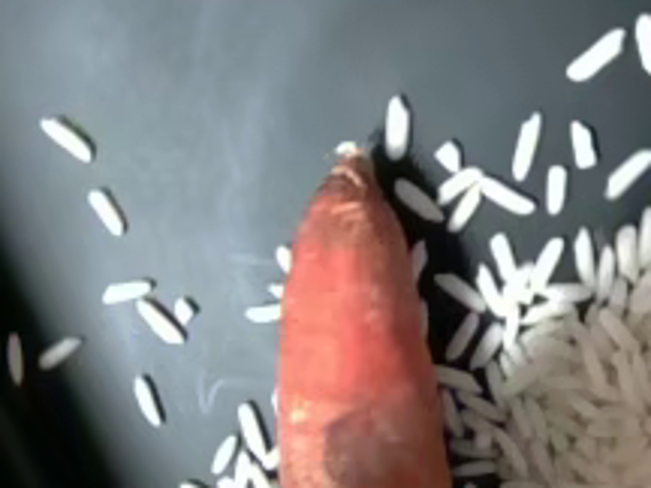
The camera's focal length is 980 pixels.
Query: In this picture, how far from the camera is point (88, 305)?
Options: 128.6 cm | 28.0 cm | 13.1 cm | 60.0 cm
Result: 13.1 cm
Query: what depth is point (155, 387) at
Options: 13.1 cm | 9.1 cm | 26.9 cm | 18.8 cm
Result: 13.1 cm
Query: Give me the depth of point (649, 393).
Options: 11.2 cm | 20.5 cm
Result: 11.2 cm
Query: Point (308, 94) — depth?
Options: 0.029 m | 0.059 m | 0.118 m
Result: 0.118 m
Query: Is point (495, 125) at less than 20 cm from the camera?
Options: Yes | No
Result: Yes
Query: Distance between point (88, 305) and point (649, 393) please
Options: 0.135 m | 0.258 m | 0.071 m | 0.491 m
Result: 0.071 m
